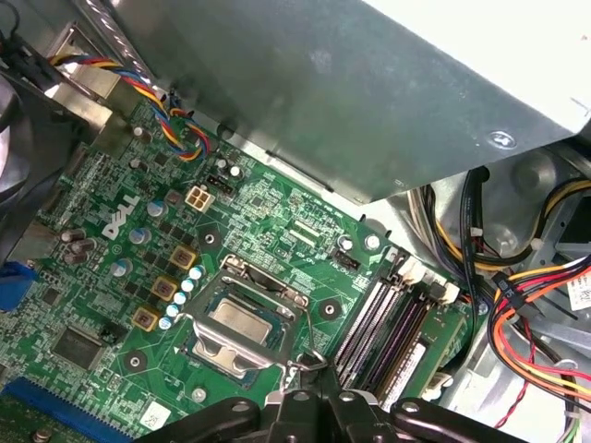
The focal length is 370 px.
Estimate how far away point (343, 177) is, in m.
0.173
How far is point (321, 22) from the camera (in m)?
0.072
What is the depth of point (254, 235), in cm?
19.9
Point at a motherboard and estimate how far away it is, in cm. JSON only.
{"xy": [169, 256], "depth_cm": 19.5}
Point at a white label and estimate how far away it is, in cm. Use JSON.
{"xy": [157, 414], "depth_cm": 19.1}
